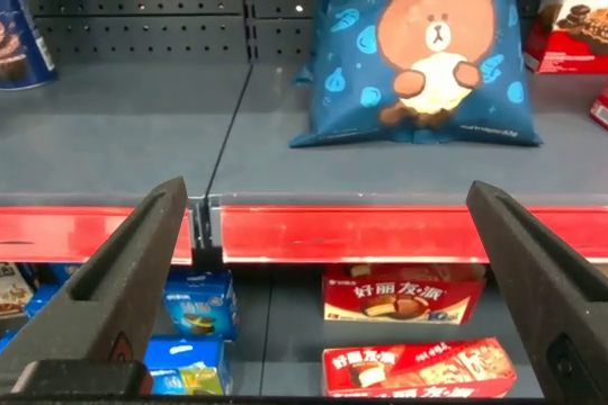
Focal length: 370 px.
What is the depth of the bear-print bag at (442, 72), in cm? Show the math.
True span ≈ 16.8 cm
Edges: (313, 73), (523, 72)
Span in pixels = √((523 - 313)² + (73 - 72)²) = 210 px
Distance = focal length · true span / span in pixels = 370 · 16.8 / 210 = 29.6 cm
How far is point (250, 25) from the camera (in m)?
0.479
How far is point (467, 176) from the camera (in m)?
0.287
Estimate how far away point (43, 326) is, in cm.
6.8
